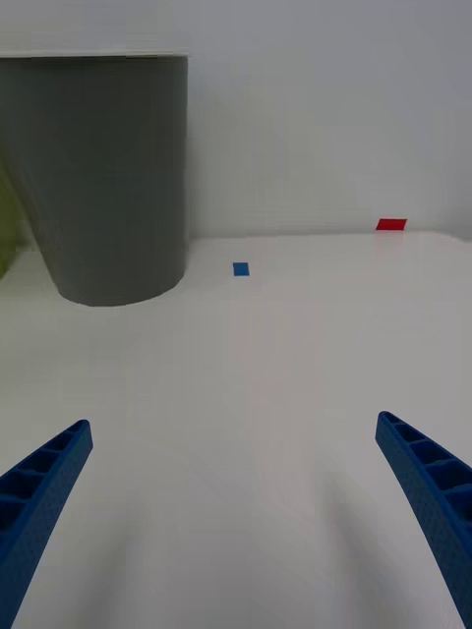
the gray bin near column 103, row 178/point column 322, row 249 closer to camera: the gray bin near column 103, row 178
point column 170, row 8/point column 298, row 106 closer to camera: point column 170, row 8
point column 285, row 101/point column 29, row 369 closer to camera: point column 29, row 369
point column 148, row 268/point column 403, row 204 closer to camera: point column 148, row 268
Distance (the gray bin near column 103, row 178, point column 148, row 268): 4 in
